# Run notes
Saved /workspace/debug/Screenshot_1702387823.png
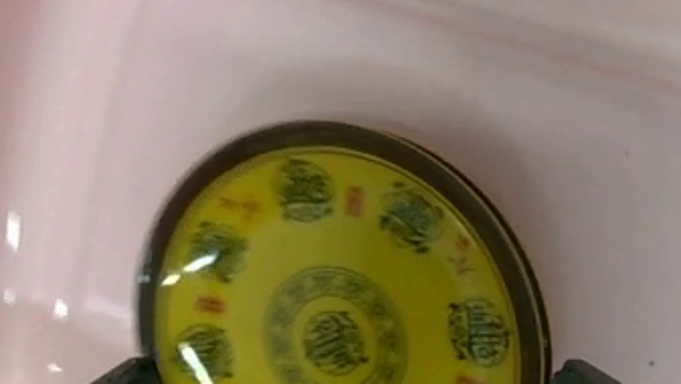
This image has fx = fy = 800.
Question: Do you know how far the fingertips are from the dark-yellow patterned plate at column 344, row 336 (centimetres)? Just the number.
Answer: 12.5

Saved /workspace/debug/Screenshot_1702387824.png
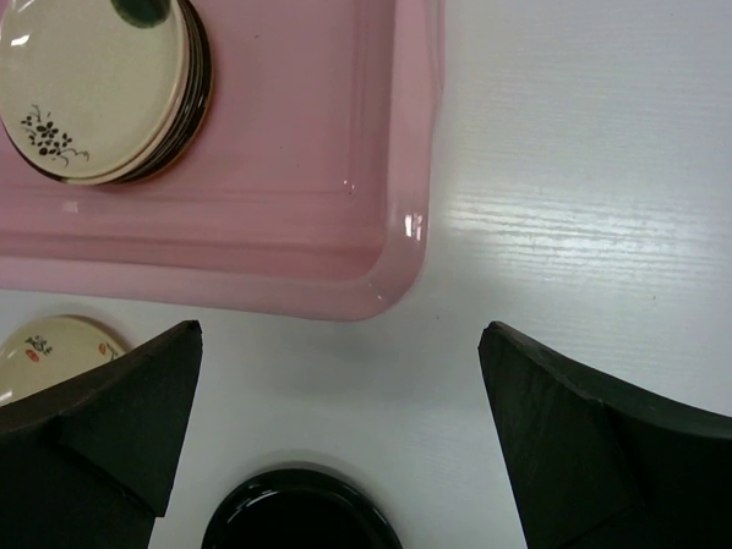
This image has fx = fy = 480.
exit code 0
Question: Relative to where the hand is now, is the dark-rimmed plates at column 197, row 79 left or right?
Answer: left

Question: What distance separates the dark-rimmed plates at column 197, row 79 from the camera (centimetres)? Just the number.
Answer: 31.1

